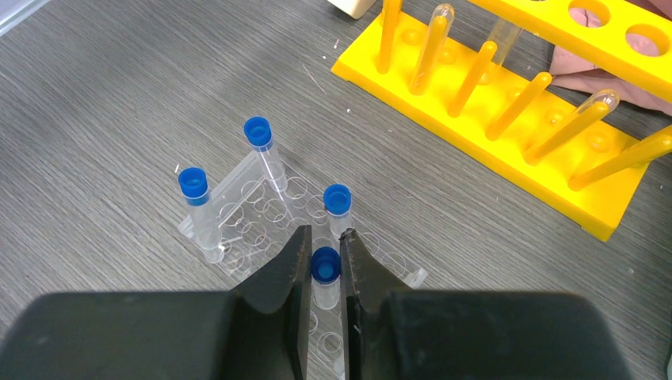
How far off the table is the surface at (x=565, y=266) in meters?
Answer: 0.000 meters
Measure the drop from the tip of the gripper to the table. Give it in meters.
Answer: 0.087 meters
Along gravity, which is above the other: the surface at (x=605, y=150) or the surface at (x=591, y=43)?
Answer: The surface at (x=591, y=43)
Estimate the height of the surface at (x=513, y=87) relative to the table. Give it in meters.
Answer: 0.015 meters
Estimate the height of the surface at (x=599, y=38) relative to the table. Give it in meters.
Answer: 0.091 meters
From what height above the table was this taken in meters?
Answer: 0.234 meters
